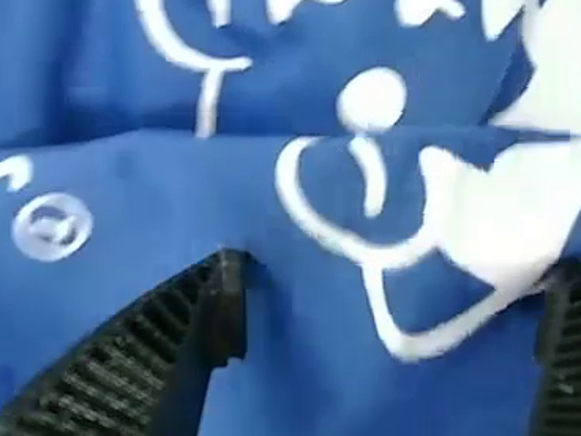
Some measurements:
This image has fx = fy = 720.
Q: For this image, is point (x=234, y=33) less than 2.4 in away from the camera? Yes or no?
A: No.
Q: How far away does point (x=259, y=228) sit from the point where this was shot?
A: About 5.5 in.
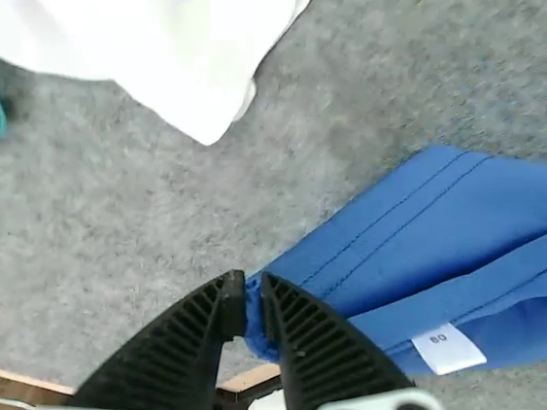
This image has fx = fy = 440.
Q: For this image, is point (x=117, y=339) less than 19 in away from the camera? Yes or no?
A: Yes.
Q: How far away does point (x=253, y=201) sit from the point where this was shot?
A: About 7.8 in.
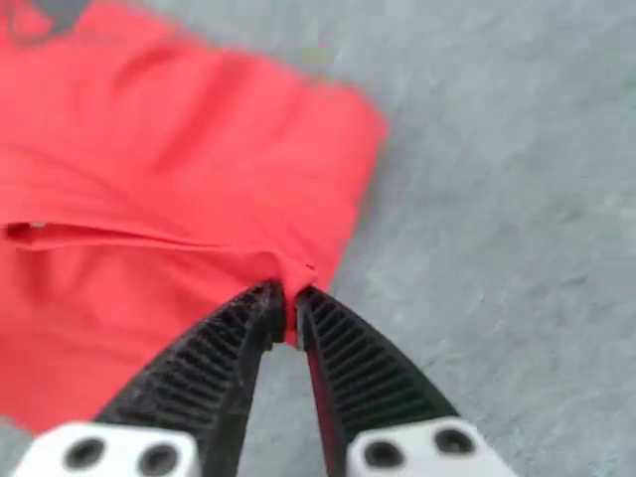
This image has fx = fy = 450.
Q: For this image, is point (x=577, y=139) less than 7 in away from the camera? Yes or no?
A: No.
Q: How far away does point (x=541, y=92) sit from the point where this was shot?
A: About 10.6 in.
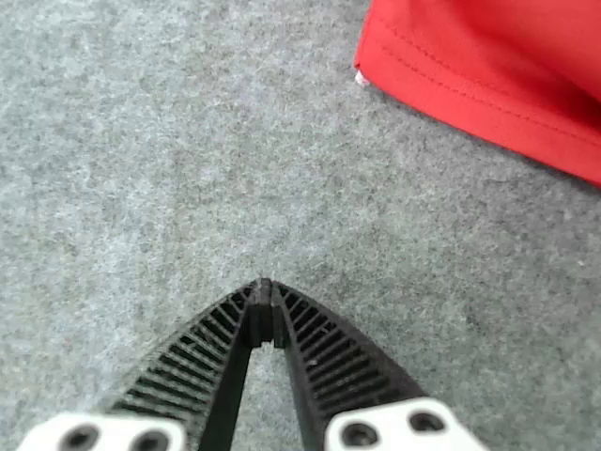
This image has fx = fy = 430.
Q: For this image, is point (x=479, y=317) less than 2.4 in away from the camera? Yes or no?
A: No.
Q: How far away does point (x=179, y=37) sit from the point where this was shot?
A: About 5.9 in.
